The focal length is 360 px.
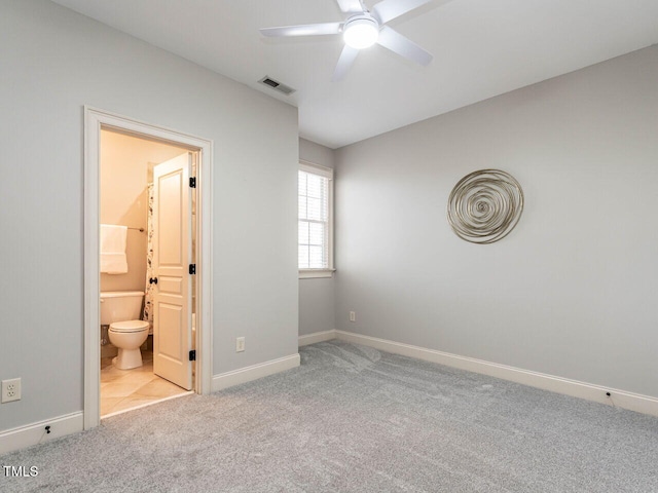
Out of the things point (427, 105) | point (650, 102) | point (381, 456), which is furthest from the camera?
point (427, 105)

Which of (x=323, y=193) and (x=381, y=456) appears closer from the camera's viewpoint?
(x=381, y=456)

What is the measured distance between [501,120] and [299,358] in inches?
120

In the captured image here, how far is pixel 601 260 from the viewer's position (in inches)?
110

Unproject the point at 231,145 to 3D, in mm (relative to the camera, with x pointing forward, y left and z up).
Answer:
(3104, 847, 883)

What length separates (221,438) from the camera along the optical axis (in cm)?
217

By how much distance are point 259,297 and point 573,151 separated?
297 centimetres

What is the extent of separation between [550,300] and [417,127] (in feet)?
7.33

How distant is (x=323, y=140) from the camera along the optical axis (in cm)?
462

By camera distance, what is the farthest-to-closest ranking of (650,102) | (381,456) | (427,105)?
(427,105) → (650,102) → (381,456)

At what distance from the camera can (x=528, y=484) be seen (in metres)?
1.75

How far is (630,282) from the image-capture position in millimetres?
2678

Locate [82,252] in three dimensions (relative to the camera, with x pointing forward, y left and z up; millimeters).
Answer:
(2266, 1568, -36)

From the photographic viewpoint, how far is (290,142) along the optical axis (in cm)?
360

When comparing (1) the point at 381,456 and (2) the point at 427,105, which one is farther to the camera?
(2) the point at 427,105

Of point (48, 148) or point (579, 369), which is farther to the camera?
point (579, 369)

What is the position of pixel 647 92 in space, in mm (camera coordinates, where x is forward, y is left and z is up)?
(2619, -2342, 1131)

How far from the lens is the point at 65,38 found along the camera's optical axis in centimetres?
222

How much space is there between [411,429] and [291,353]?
157 centimetres

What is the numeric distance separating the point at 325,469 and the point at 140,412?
149cm

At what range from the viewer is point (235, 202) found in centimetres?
312

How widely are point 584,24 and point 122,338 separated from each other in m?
4.51

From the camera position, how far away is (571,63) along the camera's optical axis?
2811mm
